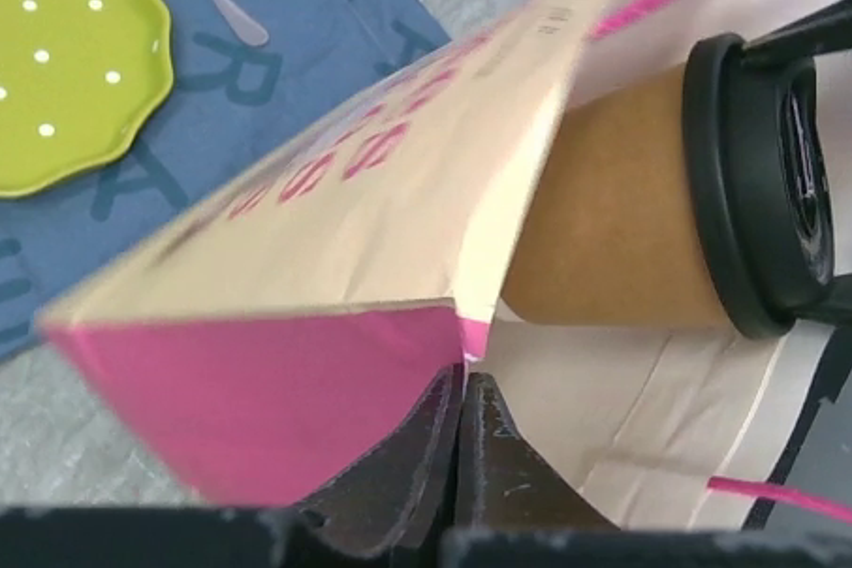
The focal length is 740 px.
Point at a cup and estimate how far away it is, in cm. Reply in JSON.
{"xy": [623, 213], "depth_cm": 19.8}
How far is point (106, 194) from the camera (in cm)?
40.4
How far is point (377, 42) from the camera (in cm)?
49.7
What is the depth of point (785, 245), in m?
0.18
